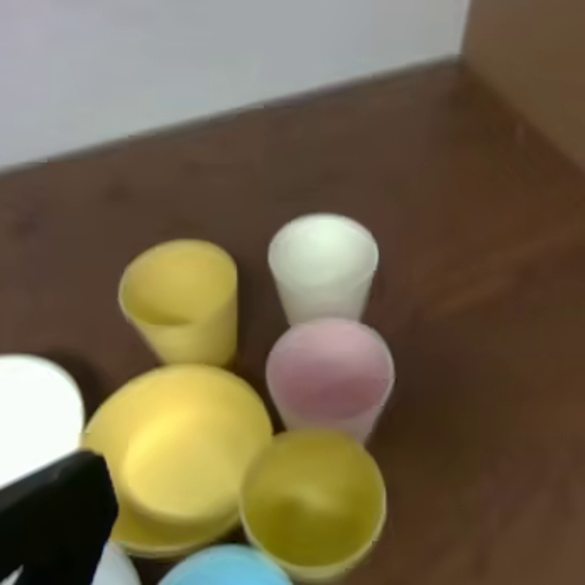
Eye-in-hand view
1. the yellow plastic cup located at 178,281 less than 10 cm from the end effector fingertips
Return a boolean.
False
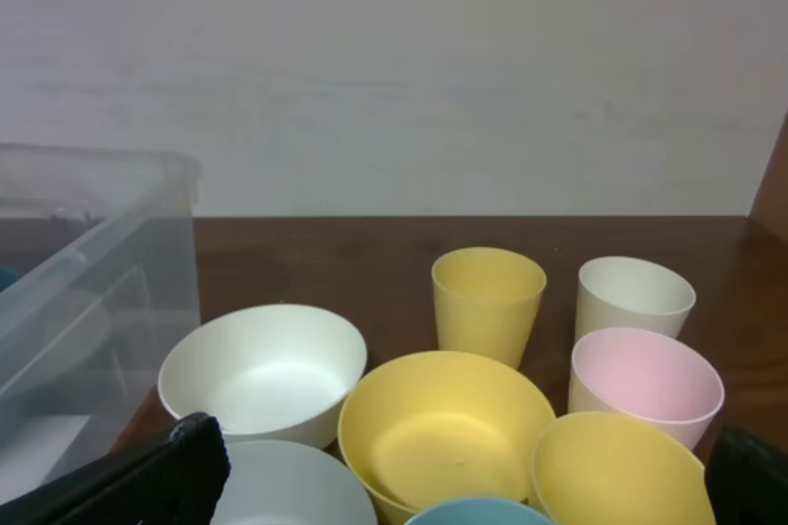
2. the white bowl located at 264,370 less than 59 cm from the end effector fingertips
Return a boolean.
True
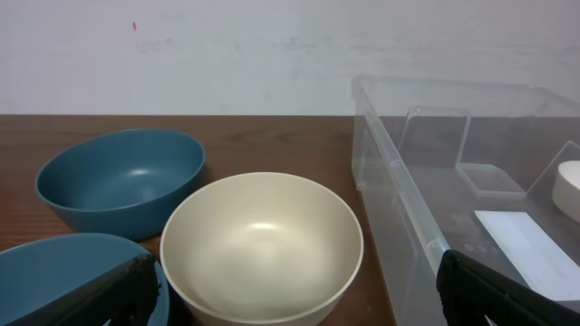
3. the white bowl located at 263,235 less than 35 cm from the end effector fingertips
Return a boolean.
True
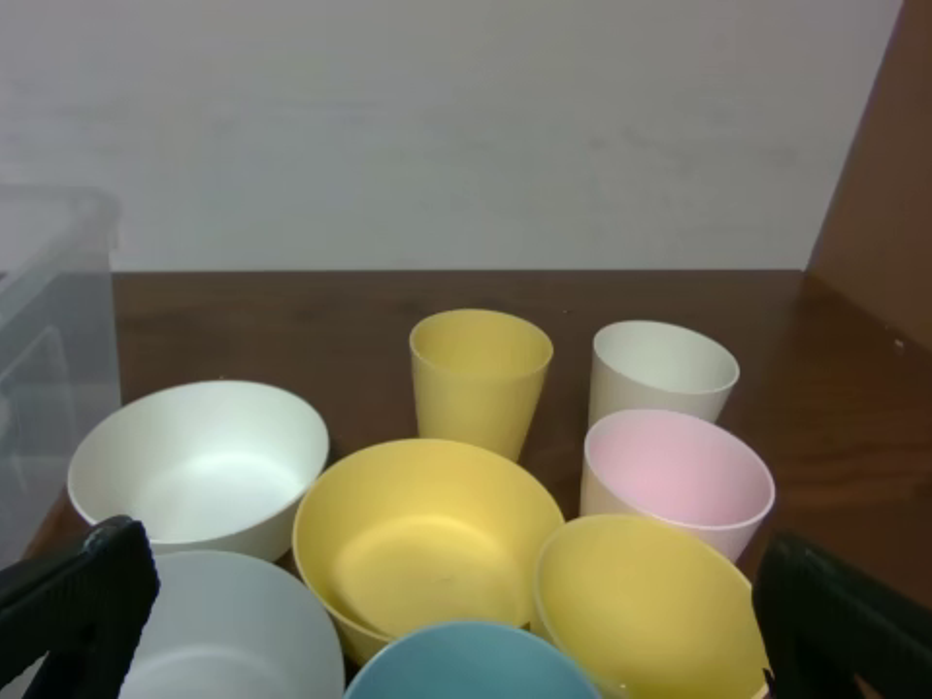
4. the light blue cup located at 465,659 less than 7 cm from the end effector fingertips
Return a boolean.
False
